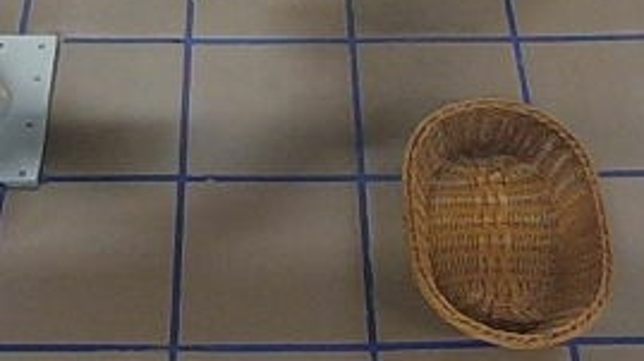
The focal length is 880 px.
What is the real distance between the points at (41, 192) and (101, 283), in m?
0.164
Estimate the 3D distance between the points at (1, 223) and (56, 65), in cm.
26.0
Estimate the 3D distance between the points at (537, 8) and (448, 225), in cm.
42.0
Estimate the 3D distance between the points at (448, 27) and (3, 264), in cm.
71.9
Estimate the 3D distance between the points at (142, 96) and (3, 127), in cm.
19.5
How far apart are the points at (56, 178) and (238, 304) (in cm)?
31.0
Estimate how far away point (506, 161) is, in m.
1.172
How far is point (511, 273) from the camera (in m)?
1.086
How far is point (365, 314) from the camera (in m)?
1.085
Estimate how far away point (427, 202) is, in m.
1.132
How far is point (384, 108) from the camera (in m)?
1.236
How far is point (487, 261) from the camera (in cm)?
109.4
